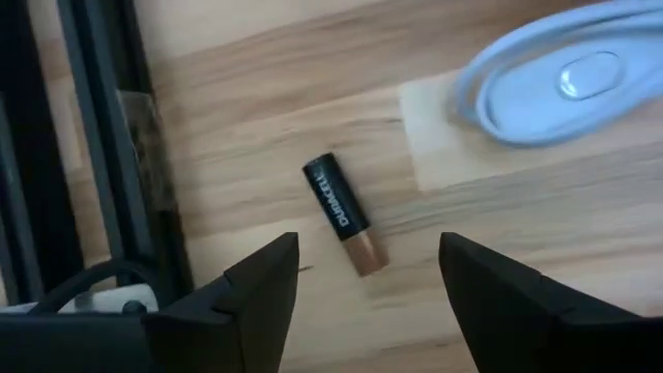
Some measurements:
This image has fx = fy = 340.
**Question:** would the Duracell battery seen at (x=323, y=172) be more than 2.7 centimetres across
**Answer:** No.

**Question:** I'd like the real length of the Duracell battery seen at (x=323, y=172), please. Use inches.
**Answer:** About 2.0 inches.

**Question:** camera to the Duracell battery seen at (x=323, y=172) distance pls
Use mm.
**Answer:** I'd say 133 millimetres.

